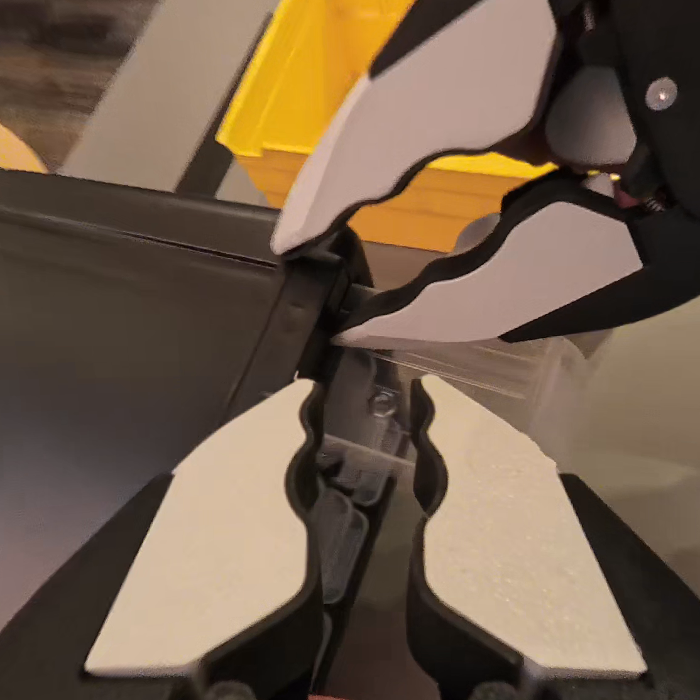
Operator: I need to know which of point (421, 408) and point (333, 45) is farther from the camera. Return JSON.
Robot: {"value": "point (333, 45)"}
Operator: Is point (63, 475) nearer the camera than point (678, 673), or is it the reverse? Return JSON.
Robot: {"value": "point (678, 673)"}
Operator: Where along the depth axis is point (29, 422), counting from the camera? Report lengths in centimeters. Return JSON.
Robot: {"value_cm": 16.3}
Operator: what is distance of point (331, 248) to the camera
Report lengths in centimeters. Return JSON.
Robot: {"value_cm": 17.1}
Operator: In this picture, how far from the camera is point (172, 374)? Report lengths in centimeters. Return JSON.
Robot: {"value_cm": 15.9}
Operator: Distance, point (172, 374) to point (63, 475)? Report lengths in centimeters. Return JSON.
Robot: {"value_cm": 4.4}
